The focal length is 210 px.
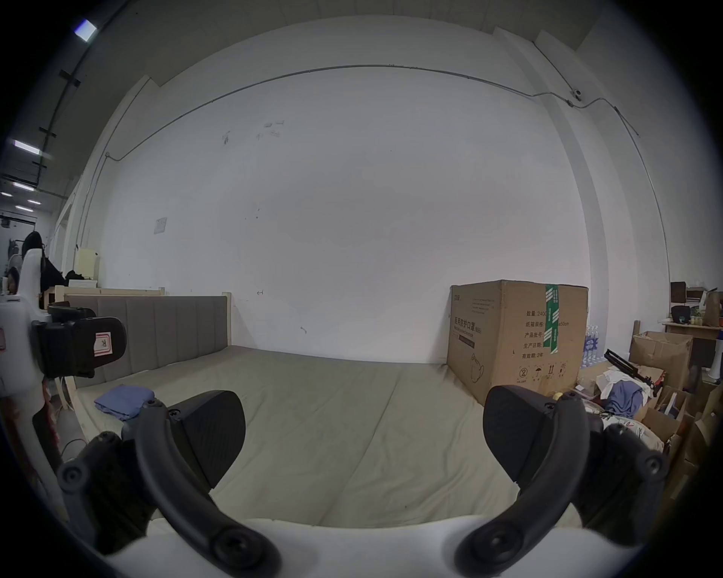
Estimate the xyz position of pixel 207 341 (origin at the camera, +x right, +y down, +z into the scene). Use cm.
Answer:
(-96.9, 32.9, 109.8)

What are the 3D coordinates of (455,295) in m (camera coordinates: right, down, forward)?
(0.562, 0.036, 1.208)

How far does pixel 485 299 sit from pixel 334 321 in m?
0.887

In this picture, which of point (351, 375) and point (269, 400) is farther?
point (351, 375)

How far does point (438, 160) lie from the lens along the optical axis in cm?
131.1

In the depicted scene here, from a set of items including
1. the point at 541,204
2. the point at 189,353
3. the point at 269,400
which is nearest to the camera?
the point at 269,400

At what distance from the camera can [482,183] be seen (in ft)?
4.205

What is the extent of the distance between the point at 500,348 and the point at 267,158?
6.380 feet

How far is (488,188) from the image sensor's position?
50.28 inches

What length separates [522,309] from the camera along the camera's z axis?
65.0cm

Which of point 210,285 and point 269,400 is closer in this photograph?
point 269,400

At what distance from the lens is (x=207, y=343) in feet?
3.619

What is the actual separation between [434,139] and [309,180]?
39.43 inches

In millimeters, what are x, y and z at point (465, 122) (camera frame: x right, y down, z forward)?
(879, -1407, 1296)

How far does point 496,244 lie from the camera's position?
4.153 feet

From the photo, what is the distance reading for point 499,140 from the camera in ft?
4.167

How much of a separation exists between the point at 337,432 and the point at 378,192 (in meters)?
1.349

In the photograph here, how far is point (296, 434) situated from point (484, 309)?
827mm

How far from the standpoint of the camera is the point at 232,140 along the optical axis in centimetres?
144.2

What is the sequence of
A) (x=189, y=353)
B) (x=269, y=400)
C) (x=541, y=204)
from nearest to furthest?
(x=269, y=400), (x=189, y=353), (x=541, y=204)

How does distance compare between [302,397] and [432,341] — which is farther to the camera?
[432,341]

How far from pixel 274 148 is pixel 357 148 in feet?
2.251

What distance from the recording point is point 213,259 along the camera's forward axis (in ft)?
4.628
